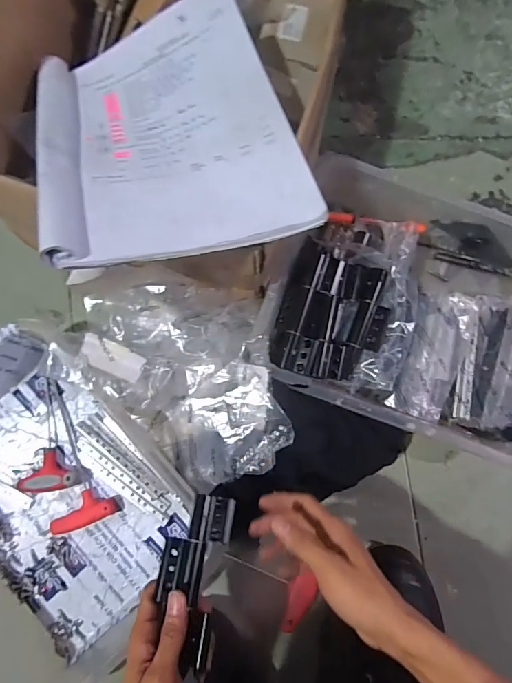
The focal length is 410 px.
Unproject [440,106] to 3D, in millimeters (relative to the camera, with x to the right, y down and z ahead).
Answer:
(247, -315, 559)

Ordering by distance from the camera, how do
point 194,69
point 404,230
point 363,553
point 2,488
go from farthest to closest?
point 2,488
point 404,230
point 194,69
point 363,553

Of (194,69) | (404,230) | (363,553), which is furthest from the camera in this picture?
(404,230)

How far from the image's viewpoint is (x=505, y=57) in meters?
0.568

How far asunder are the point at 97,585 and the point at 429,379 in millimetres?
461

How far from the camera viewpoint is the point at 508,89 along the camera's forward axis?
56.2 cm

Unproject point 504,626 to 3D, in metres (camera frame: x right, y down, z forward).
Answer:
(0.286, 0.329, 0.461)

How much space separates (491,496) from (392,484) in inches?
4.72

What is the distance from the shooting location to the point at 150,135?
39.3 centimetres

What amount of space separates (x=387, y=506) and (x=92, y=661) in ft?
1.270

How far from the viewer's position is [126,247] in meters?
0.321

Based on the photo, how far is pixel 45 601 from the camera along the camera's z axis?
19.09 inches

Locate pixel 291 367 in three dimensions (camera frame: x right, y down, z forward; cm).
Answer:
(4.0, 2.9, 46.0)

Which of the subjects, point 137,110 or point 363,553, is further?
point 137,110

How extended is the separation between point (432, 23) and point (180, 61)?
1.268 feet

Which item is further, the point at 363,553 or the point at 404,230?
the point at 404,230

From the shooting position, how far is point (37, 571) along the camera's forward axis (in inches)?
19.31

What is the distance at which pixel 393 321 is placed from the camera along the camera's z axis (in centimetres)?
47.2

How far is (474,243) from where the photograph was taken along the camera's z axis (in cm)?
51.2

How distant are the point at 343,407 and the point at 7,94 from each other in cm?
46.4

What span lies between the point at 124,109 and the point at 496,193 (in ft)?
1.529

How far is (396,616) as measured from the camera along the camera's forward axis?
31.7cm

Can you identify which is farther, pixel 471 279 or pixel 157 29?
pixel 471 279
